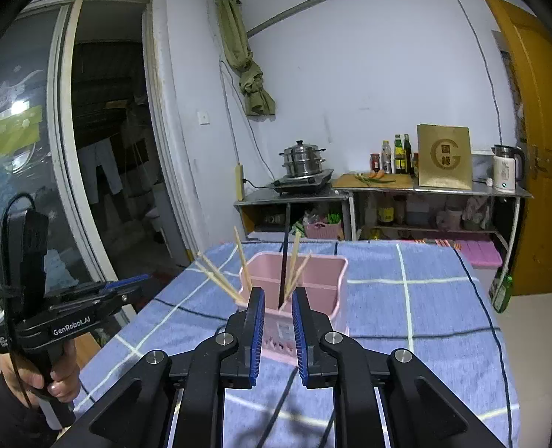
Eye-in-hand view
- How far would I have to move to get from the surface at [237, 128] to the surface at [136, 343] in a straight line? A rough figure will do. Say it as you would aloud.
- one hundred forty-six centimetres
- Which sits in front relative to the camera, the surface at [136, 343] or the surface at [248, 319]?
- the surface at [248, 319]
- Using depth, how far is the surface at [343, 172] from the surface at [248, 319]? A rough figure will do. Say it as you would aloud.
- one hundred sixty-two centimetres
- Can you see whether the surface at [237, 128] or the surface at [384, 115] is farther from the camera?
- the surface at [237, 128]
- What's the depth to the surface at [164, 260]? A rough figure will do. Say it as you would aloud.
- two hundred forty-four centimetres
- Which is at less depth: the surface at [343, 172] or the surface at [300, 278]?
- the surface at [300, 278]
